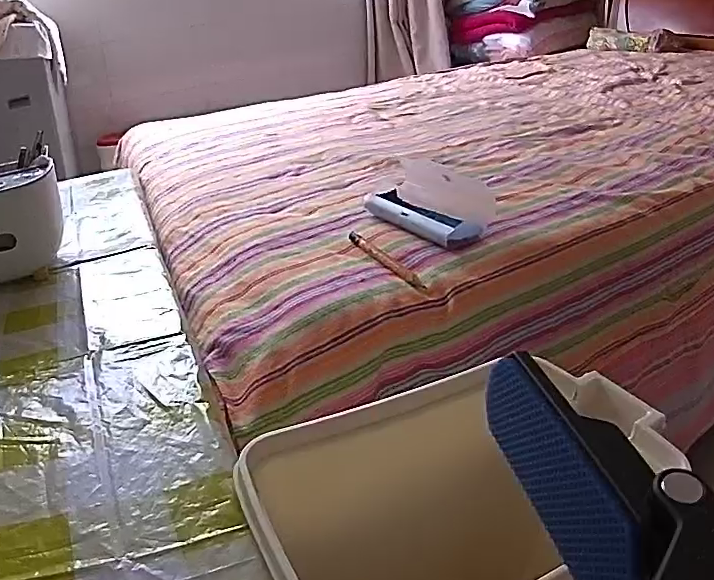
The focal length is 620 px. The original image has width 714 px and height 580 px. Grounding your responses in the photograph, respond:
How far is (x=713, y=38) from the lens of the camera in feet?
6.06

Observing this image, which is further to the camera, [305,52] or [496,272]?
[305,52]

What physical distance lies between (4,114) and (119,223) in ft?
5.22

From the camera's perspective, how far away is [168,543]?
29.0 cm

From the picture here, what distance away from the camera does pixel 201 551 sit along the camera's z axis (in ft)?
0.94

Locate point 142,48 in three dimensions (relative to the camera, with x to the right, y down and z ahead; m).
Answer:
(-0.993, -1.127, 2.600)

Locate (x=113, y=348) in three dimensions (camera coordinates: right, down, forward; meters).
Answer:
(-0.200, 0.053, 0.486)

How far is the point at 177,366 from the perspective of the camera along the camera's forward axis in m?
0.46

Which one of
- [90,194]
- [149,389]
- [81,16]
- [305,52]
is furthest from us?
[305,52]

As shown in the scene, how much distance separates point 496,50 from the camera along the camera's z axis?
2.65 metres

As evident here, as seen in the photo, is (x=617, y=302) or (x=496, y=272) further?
(x=617, y=302)

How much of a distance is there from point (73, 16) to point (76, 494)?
8.972ft

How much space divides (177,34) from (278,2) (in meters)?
0.54

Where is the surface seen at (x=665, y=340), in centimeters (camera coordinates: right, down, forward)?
(36.8, 7.2, 66.6)

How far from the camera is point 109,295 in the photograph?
1.929ft

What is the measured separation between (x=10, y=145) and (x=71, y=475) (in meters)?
2.10

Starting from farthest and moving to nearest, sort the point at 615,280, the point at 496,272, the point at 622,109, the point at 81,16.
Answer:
the point at 81,16 > the point at 622,109 > the point at 615,280 > the point at 496,272

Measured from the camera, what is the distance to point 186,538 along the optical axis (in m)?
0.29

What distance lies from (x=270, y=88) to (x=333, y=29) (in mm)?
459

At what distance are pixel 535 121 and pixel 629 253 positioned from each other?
560mm

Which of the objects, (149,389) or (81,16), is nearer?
(149,389)

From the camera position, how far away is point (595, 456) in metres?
0.09

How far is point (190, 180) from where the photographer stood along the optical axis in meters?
0.99
